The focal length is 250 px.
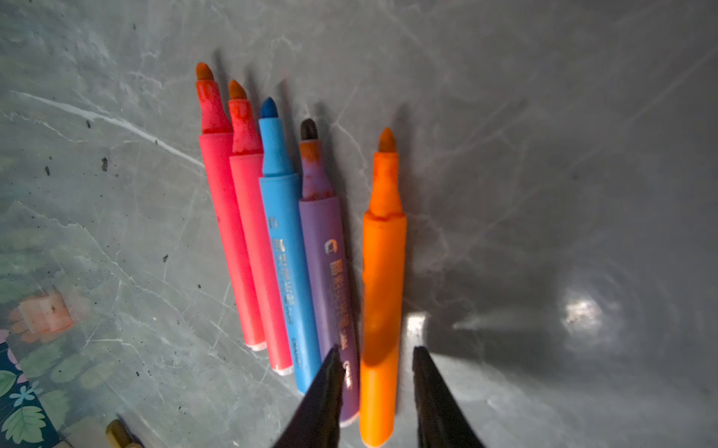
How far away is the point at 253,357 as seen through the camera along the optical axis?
6.00 inches

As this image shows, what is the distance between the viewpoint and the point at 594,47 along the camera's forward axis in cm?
6.1

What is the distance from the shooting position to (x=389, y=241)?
0.08 meters

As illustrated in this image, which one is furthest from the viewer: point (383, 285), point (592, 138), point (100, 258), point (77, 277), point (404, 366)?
point (77, 277)

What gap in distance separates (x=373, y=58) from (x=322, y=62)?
0.02 m

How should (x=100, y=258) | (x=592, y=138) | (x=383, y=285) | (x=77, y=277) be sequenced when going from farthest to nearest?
(x=77, y=277) > (x=100, y=258) > (x=383, y=285) > (x=592, y=138)

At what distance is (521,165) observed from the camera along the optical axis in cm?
7.3

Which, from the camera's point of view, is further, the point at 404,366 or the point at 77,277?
the point at 77,277

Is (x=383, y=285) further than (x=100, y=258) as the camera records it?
No

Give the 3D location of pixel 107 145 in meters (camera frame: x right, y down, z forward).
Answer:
(-0.170, -0.042, 0.159)

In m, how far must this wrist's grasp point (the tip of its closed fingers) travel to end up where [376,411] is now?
0.03

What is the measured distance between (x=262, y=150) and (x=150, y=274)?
0.15 meters

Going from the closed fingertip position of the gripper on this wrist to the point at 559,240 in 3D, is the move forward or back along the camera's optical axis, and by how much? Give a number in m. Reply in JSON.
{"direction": "back", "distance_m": 0.020}

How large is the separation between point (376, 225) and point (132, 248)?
0.20 meters

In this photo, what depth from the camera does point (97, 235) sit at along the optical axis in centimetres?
19.7

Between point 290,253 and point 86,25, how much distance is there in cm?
17.2

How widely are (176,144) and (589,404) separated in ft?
0.67

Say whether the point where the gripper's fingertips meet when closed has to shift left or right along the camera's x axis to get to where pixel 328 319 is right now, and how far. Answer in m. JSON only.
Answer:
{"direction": "left", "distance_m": 0.018}

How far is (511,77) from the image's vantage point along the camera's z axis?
0.227 feet

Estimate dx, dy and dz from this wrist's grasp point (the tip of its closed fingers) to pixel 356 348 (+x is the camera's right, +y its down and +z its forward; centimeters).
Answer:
(-0.7, 0.4, 1.7)

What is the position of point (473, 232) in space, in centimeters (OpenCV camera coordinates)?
(3.2, 0.5, 8.3)

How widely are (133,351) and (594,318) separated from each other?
33.3cm

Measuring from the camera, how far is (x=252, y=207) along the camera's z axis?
102mm

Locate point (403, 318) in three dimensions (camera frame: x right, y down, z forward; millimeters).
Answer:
(11, 39, 102)

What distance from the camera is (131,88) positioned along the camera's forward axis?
0.14 metres

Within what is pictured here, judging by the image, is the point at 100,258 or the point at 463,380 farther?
the point at 100,258

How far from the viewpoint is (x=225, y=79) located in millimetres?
108
